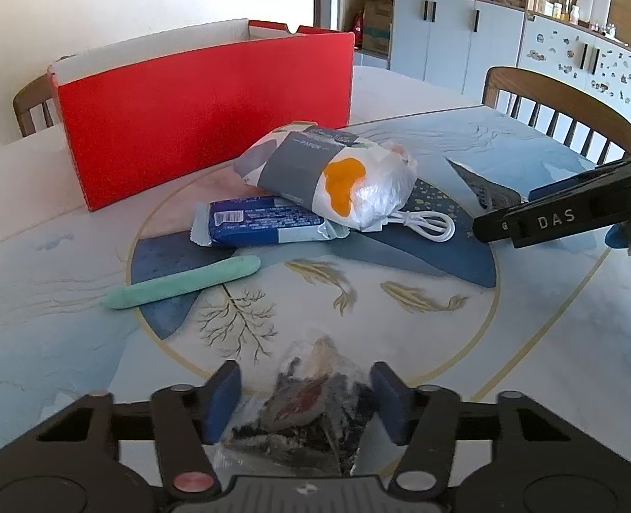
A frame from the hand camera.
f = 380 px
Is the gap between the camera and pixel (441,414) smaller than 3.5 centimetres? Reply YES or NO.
NO
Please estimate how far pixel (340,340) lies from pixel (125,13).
1152 millimetres
